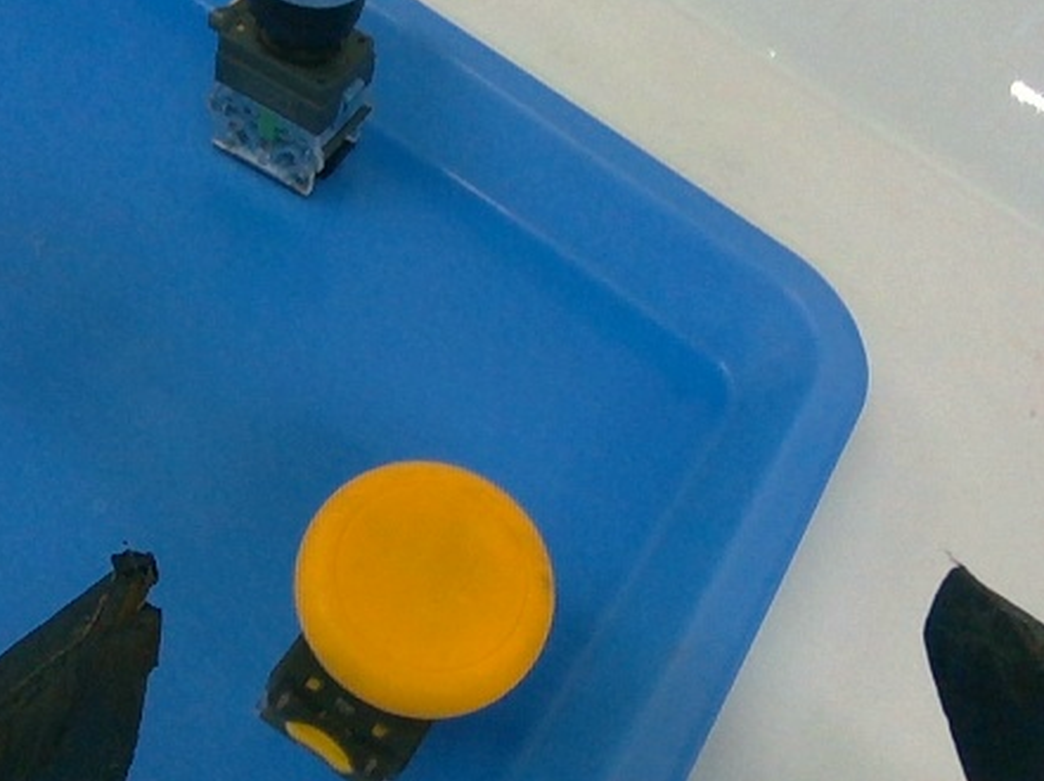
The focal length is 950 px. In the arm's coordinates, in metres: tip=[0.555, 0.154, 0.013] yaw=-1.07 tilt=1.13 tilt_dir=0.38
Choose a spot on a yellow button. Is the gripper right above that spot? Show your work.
Yellow button: at (420, 607)
Spot straight below the gripper: (459, 694)
Offset right in the picture ≈ -0.005 m
Offset up in the picture ≈ 0.011 m
Picture right, in the arm's axes = (cos(yaw), sin(yaw)) = (cos(-1.07), sin(-1.07)) = (0.480, -0.877)
Picture up, in the arm's axes = (-sin(yaw), cos(yaw)) = (0.877, 0.480)
Move = offset right × picture right + offset up × picture up = -0.005 × (0.480, -0.877) + 0.011 × (0.877, 0.480) = (0.007, 0.010) m
New position = tip + move = (0.555, 0.154) + (0.007, 0.010) = (0.562, 0.164) m
Length of the move = √(0.007² + 0.010²) = 0.012 m
Lined up (within 0.02 m)? 0.012 < 0.02, so yes
